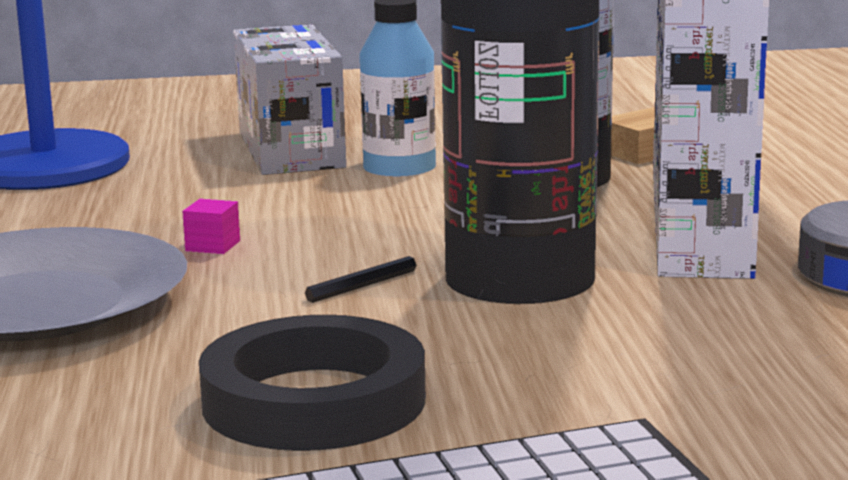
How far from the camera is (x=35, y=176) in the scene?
1.13 meters

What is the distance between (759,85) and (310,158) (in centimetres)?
37.8

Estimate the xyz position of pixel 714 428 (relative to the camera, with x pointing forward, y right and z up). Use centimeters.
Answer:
(75.3, 13.5, -8.8)

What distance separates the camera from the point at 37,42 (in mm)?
1157

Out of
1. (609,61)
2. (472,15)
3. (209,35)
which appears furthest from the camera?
(209,35)

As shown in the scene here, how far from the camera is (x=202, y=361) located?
77.9cm

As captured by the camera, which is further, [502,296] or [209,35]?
[209,35]

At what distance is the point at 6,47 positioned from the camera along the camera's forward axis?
3566 millimetres

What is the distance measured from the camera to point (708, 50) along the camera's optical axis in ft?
2.95

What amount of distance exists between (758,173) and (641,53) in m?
2.51

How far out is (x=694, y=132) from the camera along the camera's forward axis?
3.003 ft

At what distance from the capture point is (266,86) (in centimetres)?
114.2

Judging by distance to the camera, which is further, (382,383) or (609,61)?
(609,61)

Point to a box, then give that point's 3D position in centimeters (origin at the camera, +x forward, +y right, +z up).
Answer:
(290, 99), at (114.9, -9.5, 10.0)

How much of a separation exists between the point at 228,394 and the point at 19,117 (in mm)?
663

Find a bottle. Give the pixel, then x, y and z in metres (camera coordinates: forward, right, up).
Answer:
[397, 93], at (1.133, -0.019, 0.103)

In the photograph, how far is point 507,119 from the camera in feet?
2.87

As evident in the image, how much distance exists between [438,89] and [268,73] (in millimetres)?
288

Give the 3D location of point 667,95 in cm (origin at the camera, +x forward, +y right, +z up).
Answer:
(91.0, 13.7, 8.1)
